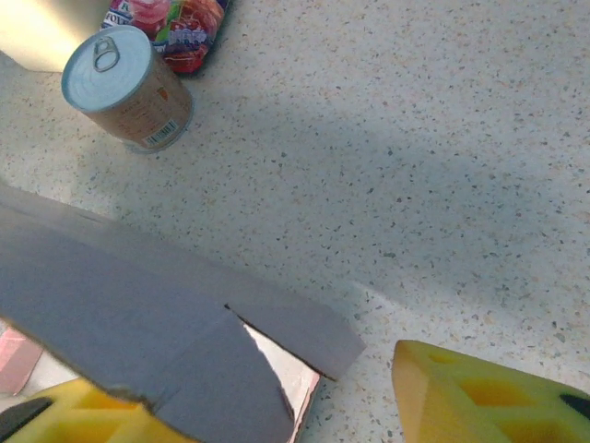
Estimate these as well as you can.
Q1. What's the distance between the spot at (x=323, y=114) and the spot at (x=525, y=263) in cm?
A1. I get 17.1 cm.

Q2. What depth does the camera see the spot at (x=334, y=246) at in cm?
A2. Somewhere near 24.2 cm.

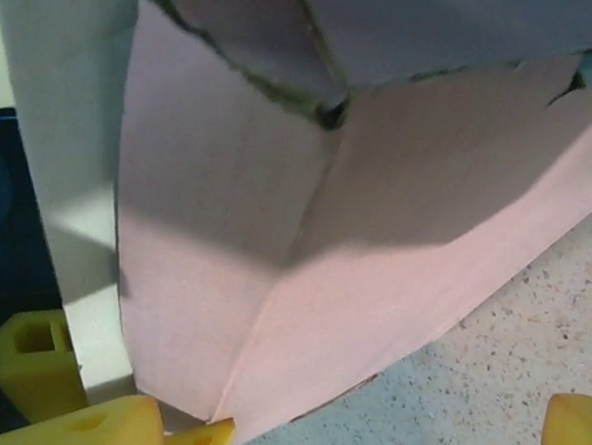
Q3. What's the distance between the spot at (x=344, y=398) and the spot at (x=563, y=257) in cm?
A3. I get 19.5 cm.

Q4. What depth does the camera see the spot at (x=41, y=238) at in cm?
A4. Somewhere near 77.6 cm.

